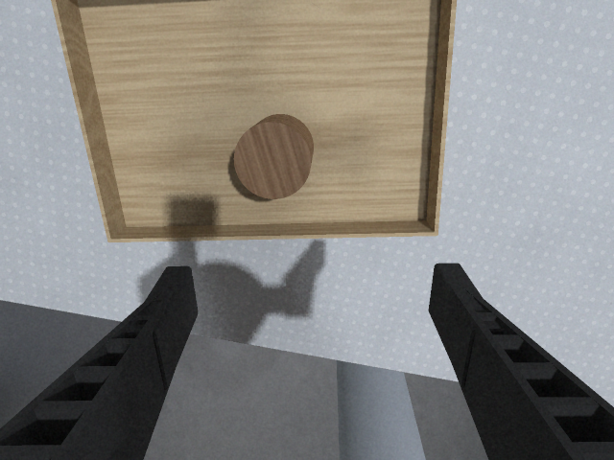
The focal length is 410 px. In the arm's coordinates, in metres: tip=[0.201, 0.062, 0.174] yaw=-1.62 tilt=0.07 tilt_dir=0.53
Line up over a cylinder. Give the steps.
Cylinder: pixel (274, 156)
Going straight down, the gripper lands at: (320, 179)
Offset right in the image ≈ -0.026 m
Offset up in the image ≈ 0.027 m
Image right, in the arm's axes = (cos(yaw), sin(yaw)) = (cos(-1.62), sin(-1.62)) = (-0.049, -0.999)
Image up, in the arm's axes = (-sin(yaw), cos(yaw)) = (0.999, -0.049)
Move = offset right * image right + offset up * image up = -0.026 * (-0.049, -0.999) + 0.027 * (0.999, -0.049) = (0.028, 0.025) m
Target = tip + move = (0.201, 0.062) + (0.028, 0.025) = (0.229, 0.087) m
Distance to move = sqrt(0.028^2 + 0.025^2) = 0.038 m
Lined up before moving (within 0.02 m)? 0.038 >= 0.02, so no
